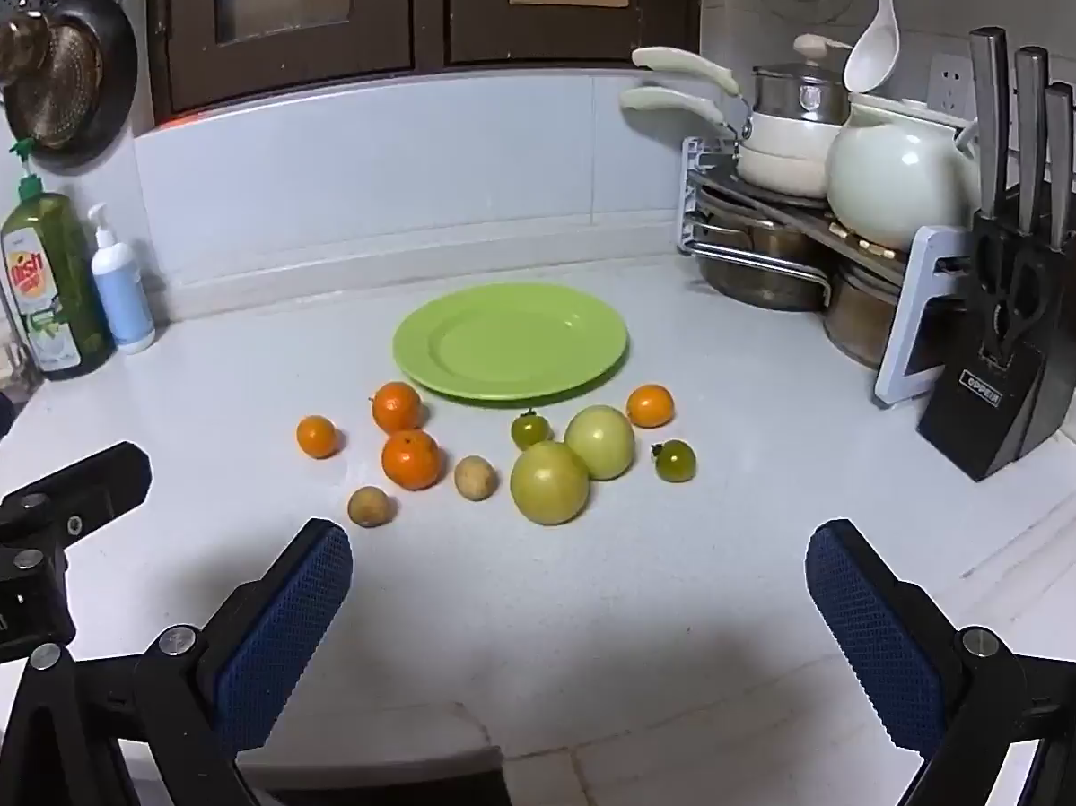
Would a gripper starting at the left edge of the image have more or less risk of hitting the dish rack at (932,273) than one at the right edge?
1. more
2. less
Answer: 2
If the dish rack at (932,273) were pushed directly toward the centre of the photo, which way would it move in the image, right or left?
1. right
2. left
Answer: 2
